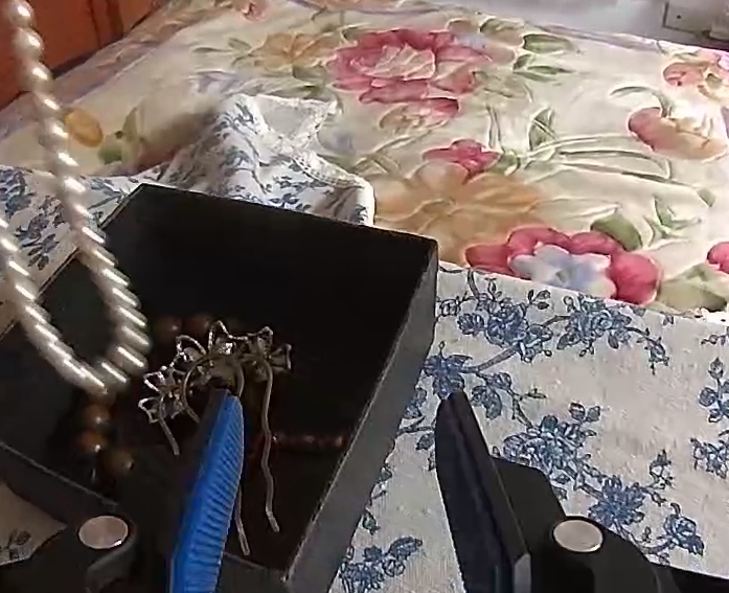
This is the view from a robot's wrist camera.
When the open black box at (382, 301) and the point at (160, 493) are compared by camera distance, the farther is the open black box at (382, 301).
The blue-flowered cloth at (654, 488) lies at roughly 21.0 centimetres from the camera.
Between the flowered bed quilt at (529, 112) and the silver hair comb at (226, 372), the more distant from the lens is the flowered bed quilt.
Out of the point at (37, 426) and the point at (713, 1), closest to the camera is the point at (37, 426).
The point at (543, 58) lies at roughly 107.3 centimetres from the camera.
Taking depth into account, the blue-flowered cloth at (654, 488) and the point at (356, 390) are 11.8 centimetres apart.
